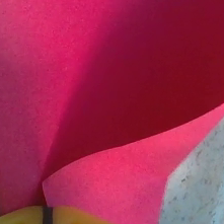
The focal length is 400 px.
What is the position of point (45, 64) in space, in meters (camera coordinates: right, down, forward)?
(-0.014, -0.010, 0.081)

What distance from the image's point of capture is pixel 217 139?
0.161 m

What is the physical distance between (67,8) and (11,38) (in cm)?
1.4

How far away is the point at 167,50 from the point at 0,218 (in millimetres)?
58

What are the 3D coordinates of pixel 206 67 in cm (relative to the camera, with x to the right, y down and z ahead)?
(2.5, -1.2, 11.4)

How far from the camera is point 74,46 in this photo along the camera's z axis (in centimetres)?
8.5

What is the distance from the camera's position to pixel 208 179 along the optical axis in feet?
0.536

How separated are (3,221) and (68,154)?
2.2 cm

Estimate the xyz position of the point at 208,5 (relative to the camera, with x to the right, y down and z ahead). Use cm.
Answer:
(2.5, -2.8, 10.8)

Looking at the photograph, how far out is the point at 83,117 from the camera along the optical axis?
9.3 cm

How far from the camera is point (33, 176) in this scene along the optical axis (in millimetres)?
87

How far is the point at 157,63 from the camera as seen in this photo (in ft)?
0.339

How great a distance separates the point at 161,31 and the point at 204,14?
15 mm

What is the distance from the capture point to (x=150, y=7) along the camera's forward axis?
97 mm

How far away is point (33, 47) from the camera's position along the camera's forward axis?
7.8cm

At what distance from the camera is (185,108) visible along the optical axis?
113 mm

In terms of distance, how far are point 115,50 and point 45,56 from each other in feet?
0.066

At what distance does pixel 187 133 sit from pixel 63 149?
2.07 inches
